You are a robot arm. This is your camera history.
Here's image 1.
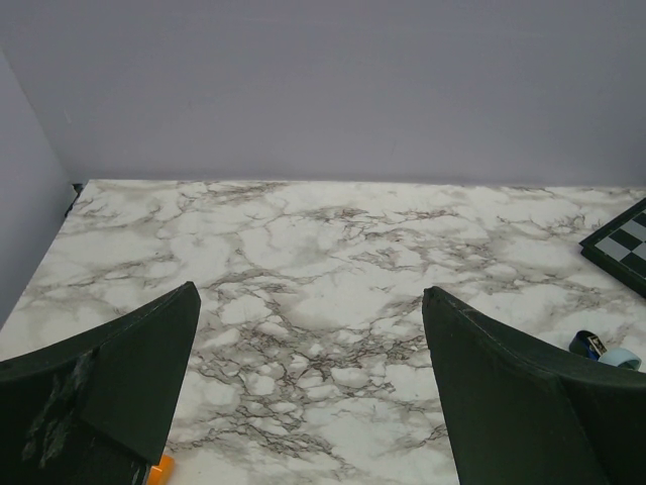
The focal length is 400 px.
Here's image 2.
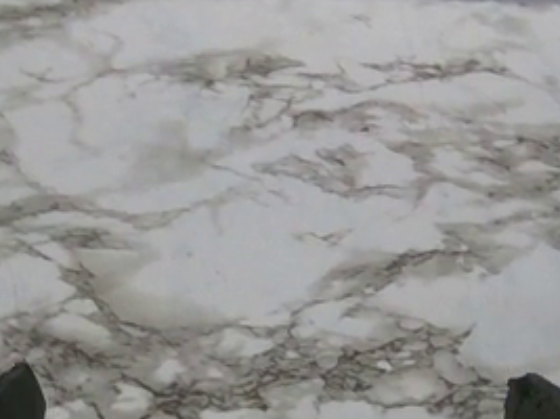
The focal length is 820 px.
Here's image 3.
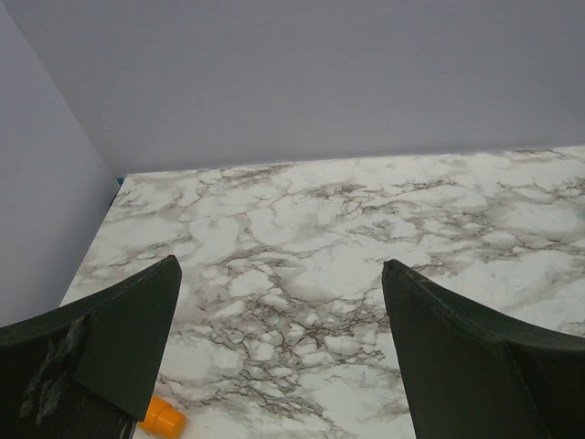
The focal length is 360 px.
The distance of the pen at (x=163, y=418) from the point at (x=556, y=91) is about 686 millimetres.
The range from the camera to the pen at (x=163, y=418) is 353 millimetres.
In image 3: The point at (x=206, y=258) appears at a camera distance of 517 millimetres.
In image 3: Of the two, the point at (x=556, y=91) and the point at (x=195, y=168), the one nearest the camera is the point at (x=556, y=91).
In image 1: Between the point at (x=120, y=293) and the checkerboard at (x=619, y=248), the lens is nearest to the point at (x=120, y=293).
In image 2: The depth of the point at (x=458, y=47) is 592 millimetres.
